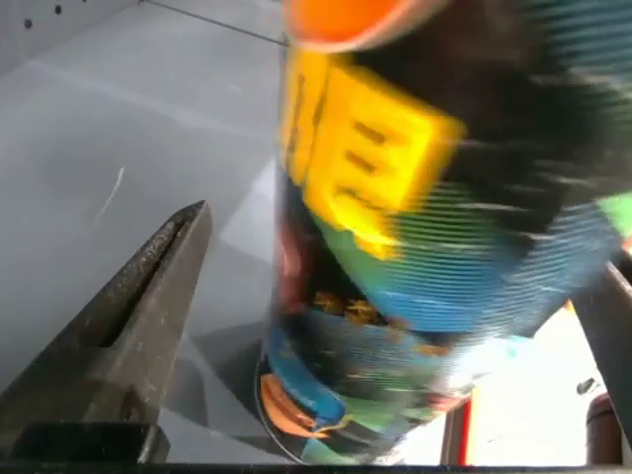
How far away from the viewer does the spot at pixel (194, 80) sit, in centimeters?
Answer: 28.3 cm
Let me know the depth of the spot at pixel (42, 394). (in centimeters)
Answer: 6.9 cm
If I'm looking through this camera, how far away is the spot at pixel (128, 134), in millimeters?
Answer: 234 mm
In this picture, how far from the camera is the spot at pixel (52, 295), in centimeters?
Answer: 16.3 cm
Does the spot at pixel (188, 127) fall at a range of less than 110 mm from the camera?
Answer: no
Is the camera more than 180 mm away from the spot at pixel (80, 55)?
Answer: yes
